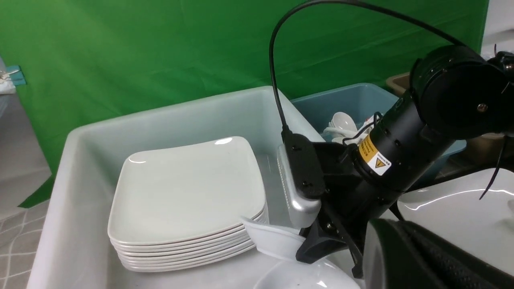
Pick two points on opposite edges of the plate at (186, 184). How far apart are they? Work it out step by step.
Real span: about 24.3 cm
Edges: (112, 204), (262, 180)
Span in the image = sqrt((262 - 112)^2 + (204 - 180)^2) = 152 px
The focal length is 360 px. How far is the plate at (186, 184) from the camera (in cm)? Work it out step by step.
Distance = focal length * real span / span in the image = 360 * 24.3 / 152 = 57.6 cm
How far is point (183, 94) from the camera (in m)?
0.730
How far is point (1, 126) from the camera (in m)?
1.082
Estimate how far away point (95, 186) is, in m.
0.648
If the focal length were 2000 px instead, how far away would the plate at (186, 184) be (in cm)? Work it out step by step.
Distance = focal length * real span / span in the image = 2000 * 24.3 / 152 = 319.7 cm
